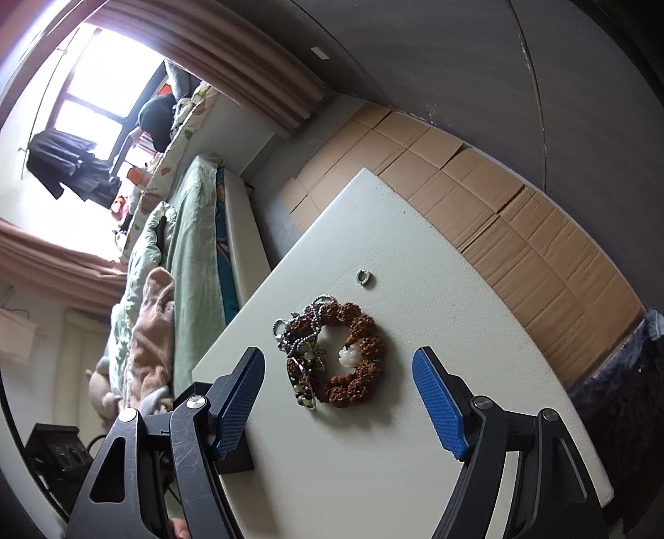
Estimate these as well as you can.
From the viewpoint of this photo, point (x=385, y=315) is 0.189 metres away.
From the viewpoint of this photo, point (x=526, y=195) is 0.494 metres away.
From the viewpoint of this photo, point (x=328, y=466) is 0.180 metres away.
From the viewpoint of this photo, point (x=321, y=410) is 0.204 metres away.
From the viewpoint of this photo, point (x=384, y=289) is 0.196 metres away.
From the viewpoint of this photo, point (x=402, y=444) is 0.149 metres away.
